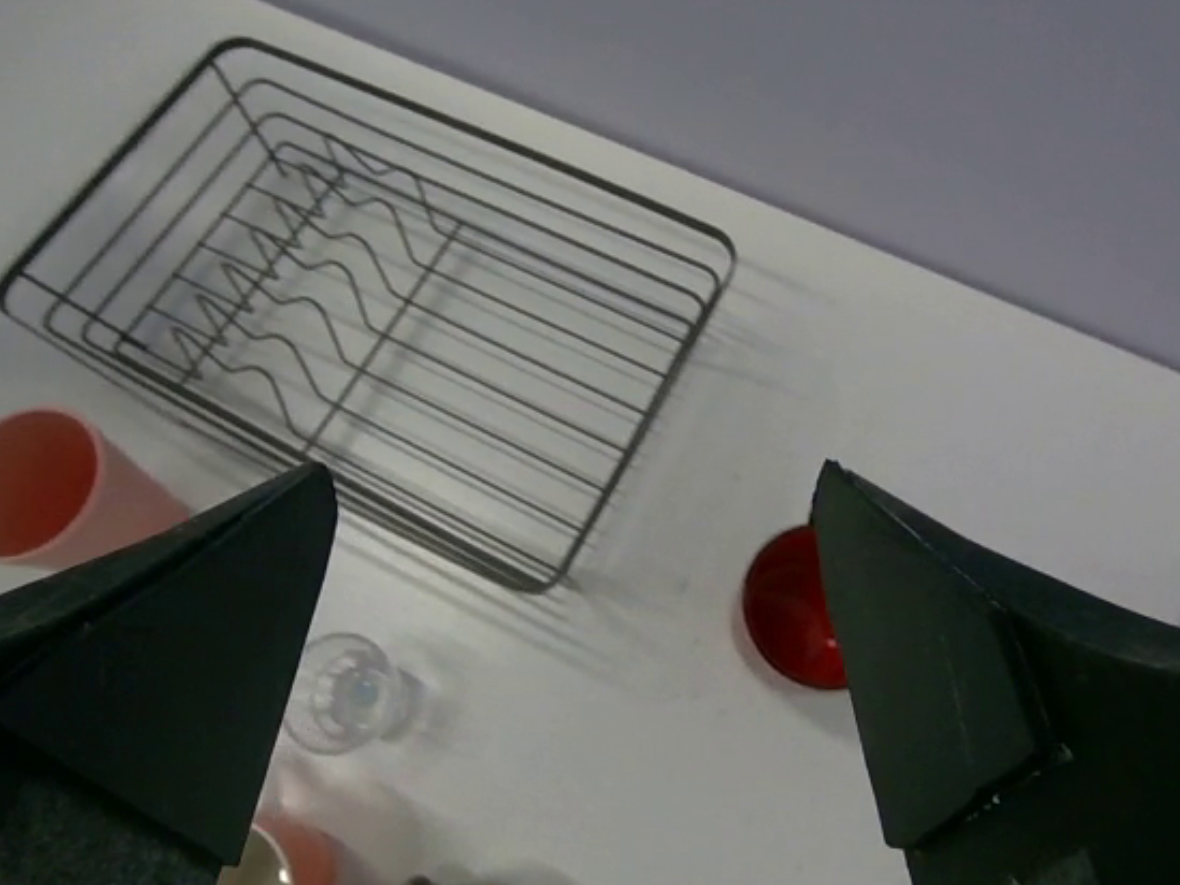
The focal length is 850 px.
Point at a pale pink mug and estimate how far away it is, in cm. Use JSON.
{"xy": [41, 492], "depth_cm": 50.4}
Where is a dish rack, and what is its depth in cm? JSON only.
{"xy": [349, 278], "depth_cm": 64.3}
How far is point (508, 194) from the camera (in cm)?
67.0
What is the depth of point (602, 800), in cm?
49.7
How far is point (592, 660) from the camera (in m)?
0.53
